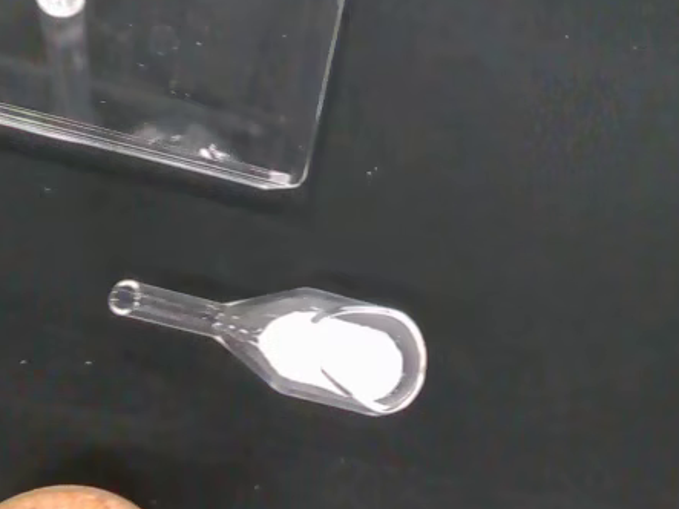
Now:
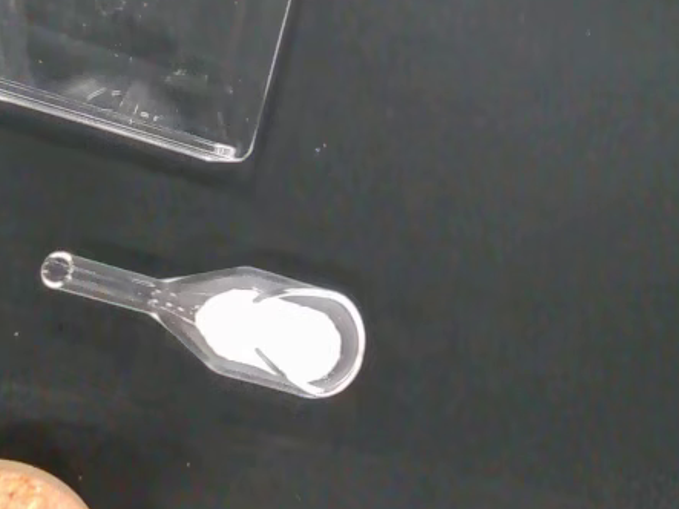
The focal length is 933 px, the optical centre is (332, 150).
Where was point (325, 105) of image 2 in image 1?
[375, 130]
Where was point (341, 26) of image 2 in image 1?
[386, 54]
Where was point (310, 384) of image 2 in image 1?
[375, 401]
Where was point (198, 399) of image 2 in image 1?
[266, 421]
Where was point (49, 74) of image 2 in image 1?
[112, 114]
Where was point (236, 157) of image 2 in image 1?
[291, 183]
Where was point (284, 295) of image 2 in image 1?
[342, 313]
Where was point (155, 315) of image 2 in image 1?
[219, 338]
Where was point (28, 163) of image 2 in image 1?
[94, 198]
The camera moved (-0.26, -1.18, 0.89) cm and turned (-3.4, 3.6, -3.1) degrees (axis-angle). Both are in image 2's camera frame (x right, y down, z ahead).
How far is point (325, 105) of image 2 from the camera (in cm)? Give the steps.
In image 1: (375, 130)
Lens distortion: small
With the camera's turn undone = (375, 130) rotated by (3.4, -3.6, 3.1) degrees = (319, 75)
Shift in y = 75 - 105 = -30 px
Pixels from centre = 75 - 150 = -75 px
Depth = (focal length · move down - pixels from centre · move ahead) / shift = (933 · (-1.18) - (-75) · 0.89) / (-30) = (-1100.94 - (-66.75)) / (-30) = -1034.19 / (-30) = 34.5 cm
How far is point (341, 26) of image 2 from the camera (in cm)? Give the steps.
In image 1: (386, 54)
Lens distortion: small
With the camera's turn undone = (386, 54) rotated by (3.4, -3.6, 3.1) degrees = (334, -1)
Shift in y = -1 - 26 = -27 px
Pixels from centre = -1 - 150 = -151 px
Depth = (focal length · move down - pixels from centre · move ahead) / shift = (933 · (-1.18) - (-151) · 0.89) / (-27) = (-1100.94 - (-134.39)) / (-27) = -966.55 / (-27) = 35.8 cm
